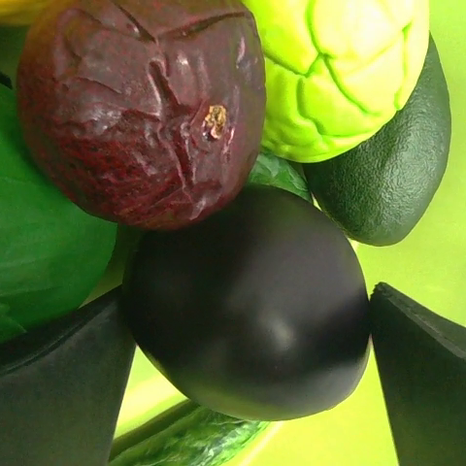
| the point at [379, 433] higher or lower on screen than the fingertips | lower |
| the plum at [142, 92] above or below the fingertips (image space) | above |
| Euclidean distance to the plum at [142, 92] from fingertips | 9 centimetres |
